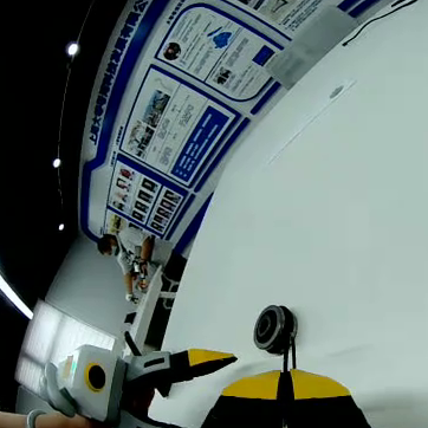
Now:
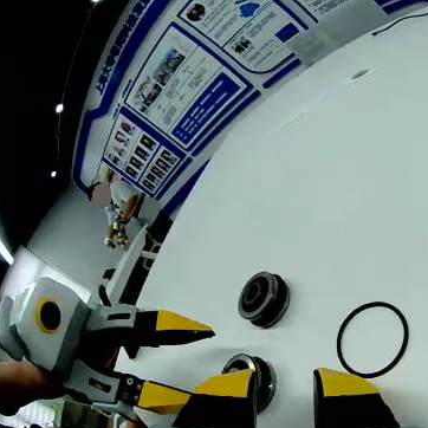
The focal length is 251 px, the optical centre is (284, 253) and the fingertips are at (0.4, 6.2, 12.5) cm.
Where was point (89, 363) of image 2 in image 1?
[134, 414]
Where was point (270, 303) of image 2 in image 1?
[279, 333]
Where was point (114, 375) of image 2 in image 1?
[159, 425]
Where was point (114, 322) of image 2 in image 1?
[150, 368]
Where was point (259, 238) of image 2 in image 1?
[266, 272]
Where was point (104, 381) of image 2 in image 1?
out of view
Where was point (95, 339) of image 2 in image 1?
[134, 387]
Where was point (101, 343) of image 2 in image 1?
[139, 389]
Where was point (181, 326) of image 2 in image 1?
[209, 358]
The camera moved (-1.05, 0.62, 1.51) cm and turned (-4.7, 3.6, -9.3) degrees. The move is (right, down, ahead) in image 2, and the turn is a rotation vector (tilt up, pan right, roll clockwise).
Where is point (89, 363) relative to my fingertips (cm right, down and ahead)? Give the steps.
Same point in image 1: (134, 414)
Lens distortion: too large to triangulate
Depth: about 14.8 cm
Right of the camera: about -16.5 cm
Down from the camera: about 9.3 cm
From the fingertips = (right, down, depth) - fingertips = (-16.5, 9.3, 14.8) - (0.4, 6.2, 12.5) = (-16.9, 3.1, 2.3) cm
Between the fingers? no
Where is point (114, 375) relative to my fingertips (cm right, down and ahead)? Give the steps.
Same point in image 1: (159, 425)
Lens distortion: too large to triangulate
Depth: about 14.4 cm
Right of the camera: about -13.2 cm
Down from the camera: about 9.4 cm
From the fingertips = (right, down, depth) - fingertips = (-13.2, 9.4, 14.4) - (0.4, 6.2, 12.5) = (-13.6, 3.2, 1.9) cm
Between the fingers? no
